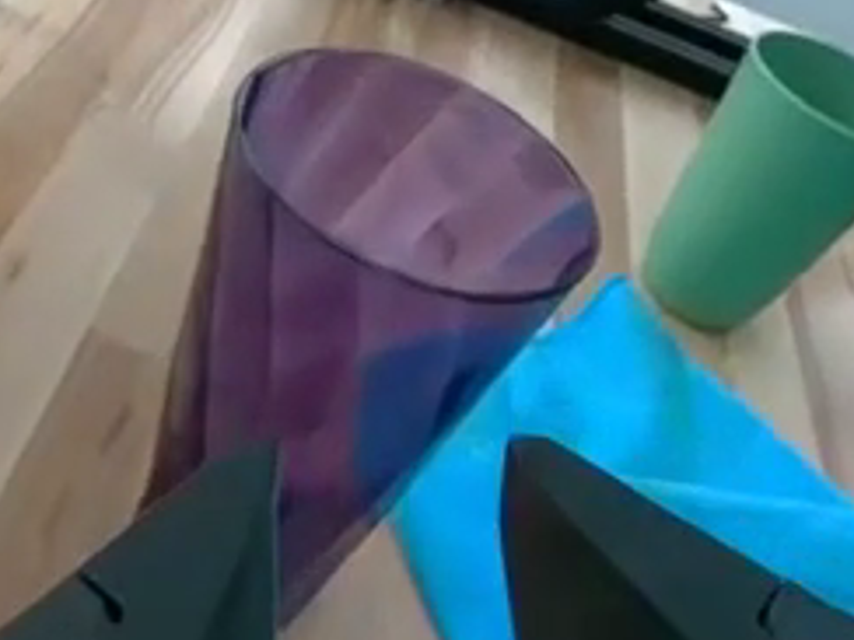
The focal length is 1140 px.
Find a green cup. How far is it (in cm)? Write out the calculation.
Location: (824, 131)
Opposite edges: (697, 150), (845, 230)
Size in the image = sqrt((845 - 697)^2 + (230 - 150)^2) = 168 px
Physical size ≈ 7.1 cm
Distance = focal length * physical size / size in the image = 1140 * 7.1 / 168 = 48.2 cm
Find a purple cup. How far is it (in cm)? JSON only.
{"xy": [411, 285], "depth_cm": 23.4}
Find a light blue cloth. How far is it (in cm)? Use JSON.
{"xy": [603, 389], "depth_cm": 46.2}
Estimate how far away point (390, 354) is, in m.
0.25
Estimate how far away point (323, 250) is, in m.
0.24
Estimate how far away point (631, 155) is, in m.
0.65
